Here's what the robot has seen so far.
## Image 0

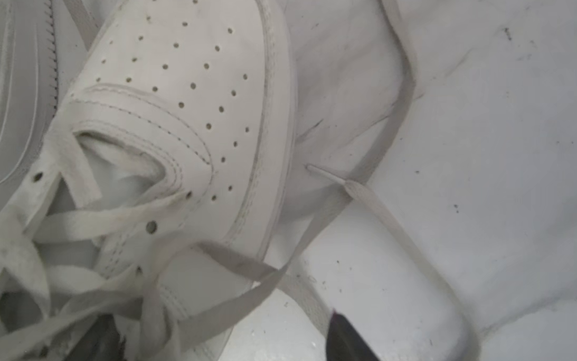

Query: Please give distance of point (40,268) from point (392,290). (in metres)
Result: 0.144 meters
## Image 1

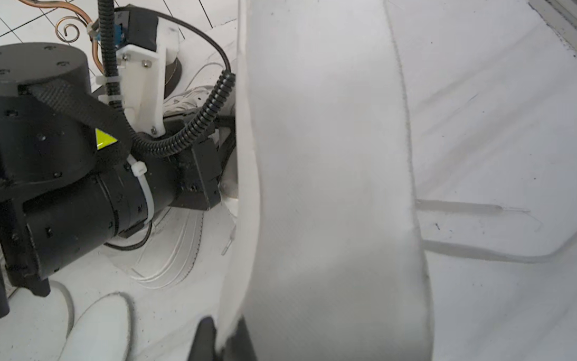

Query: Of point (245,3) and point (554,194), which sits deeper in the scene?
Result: point (554,194)
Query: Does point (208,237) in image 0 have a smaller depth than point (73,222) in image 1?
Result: yes
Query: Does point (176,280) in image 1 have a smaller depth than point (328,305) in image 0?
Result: no
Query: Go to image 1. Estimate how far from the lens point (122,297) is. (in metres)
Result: 0.383 meters
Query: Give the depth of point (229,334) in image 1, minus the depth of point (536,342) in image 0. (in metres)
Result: -0.091 meters
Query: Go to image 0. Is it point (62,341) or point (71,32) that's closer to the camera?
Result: point (62,341)
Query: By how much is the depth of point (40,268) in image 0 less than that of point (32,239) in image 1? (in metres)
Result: 0.080 meters
